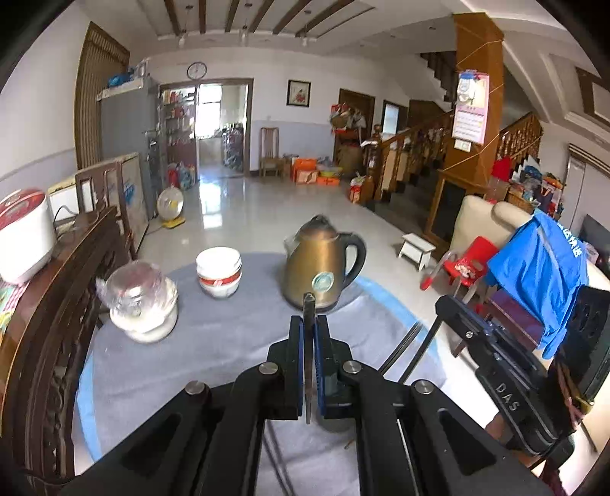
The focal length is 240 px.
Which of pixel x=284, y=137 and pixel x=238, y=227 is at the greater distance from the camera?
pixel x=284, y=137
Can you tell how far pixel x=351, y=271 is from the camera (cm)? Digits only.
64
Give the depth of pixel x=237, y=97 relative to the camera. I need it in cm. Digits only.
356
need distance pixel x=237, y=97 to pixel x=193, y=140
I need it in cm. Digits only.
120
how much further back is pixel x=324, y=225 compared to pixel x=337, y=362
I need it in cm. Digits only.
44
